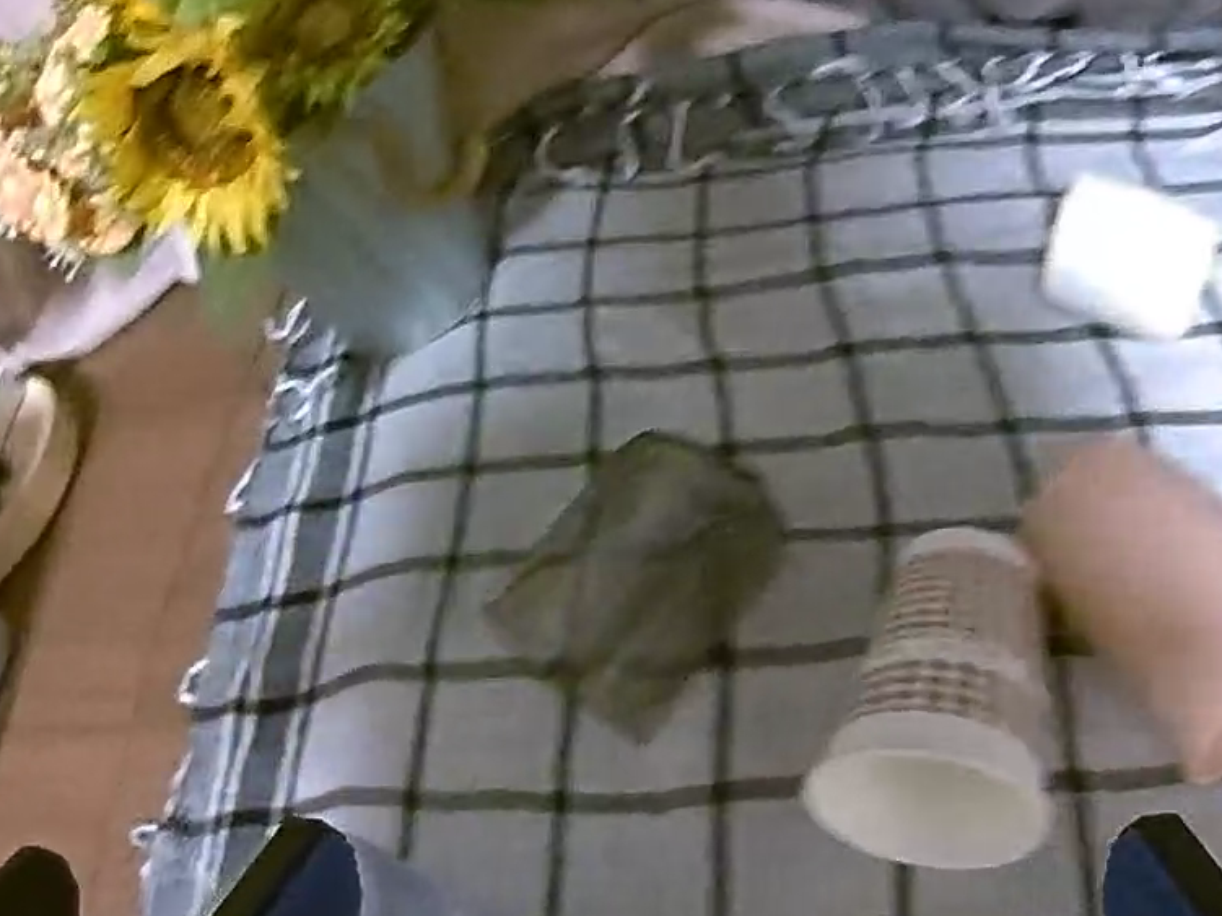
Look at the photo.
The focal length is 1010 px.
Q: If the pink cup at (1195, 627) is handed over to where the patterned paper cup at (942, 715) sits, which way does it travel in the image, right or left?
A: left
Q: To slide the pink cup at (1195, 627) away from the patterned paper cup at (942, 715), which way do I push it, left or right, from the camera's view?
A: right
